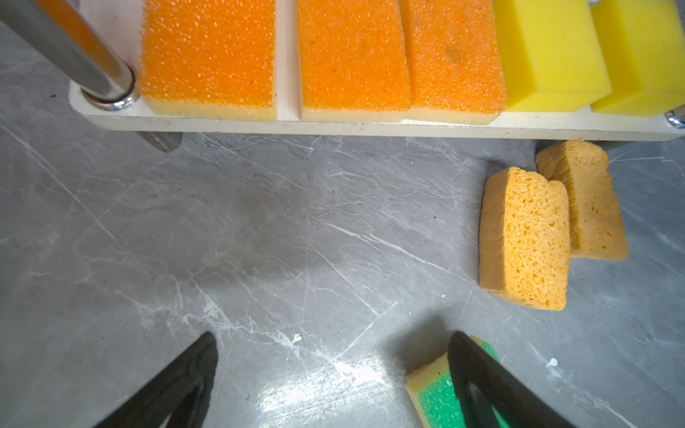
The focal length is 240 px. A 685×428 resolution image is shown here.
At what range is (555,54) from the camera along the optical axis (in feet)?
0.565

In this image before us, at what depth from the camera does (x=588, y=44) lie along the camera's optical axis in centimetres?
18.0

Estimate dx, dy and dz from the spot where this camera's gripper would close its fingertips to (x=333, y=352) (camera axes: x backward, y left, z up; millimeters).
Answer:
(-104, 0, -59)

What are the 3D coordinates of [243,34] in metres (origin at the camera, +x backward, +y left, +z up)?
(-0.137, 0.052, 0.094)

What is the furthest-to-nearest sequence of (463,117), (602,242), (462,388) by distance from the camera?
(602,242), (463,117), (462,388)

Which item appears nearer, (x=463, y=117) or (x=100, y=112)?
(x=100, y=112)

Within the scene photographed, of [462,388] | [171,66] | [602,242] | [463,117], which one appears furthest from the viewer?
[602,242]

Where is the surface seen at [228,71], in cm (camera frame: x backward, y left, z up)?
(-13.3, 5.8, 7.1)

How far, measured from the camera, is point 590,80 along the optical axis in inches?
6.88

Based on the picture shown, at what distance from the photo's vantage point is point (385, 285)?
21.5cm

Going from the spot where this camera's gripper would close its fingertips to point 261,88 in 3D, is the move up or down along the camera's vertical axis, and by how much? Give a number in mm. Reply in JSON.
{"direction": "up", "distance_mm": 114}

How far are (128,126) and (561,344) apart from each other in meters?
0.402

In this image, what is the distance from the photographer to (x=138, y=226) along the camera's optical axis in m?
0.188

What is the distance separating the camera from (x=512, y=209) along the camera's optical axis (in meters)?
0.216

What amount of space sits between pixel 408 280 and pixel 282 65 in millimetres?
192

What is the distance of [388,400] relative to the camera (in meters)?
0.200

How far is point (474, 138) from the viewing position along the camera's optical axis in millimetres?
259

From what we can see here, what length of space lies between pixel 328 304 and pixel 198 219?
0.413ft

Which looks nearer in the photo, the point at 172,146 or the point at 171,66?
the point at 171,66

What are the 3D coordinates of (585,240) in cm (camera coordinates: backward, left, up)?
(-22.6, -23.8, -2.7)

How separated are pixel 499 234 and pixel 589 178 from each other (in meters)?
0.125

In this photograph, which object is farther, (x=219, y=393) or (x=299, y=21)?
(x=219, y=393)

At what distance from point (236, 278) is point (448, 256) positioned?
19.3cm

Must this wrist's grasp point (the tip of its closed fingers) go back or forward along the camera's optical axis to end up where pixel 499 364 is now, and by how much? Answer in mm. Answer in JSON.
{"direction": "back", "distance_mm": 21}

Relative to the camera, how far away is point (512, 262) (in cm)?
20.7

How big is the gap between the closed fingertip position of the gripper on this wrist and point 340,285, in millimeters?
115
